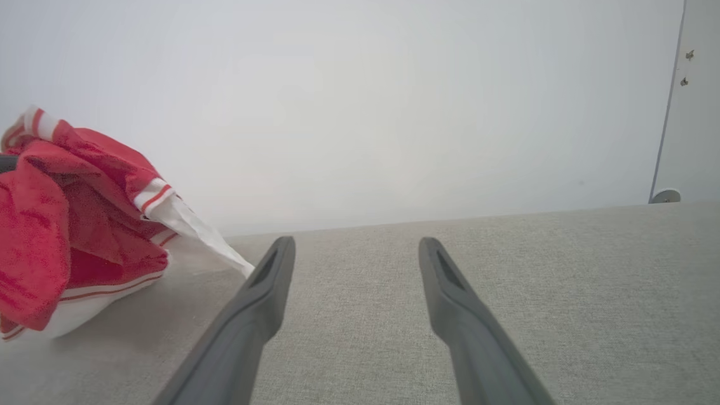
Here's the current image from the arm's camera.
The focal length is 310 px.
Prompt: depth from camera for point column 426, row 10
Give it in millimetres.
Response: 433 millimetres

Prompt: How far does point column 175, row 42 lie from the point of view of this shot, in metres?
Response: 0.517 metres

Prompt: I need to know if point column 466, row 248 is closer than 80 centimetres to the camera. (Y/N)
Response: Y

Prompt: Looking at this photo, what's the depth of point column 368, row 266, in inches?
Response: 13.3 inches

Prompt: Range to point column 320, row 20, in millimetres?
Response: 463 millimetres

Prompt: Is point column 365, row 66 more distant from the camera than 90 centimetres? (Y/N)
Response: N

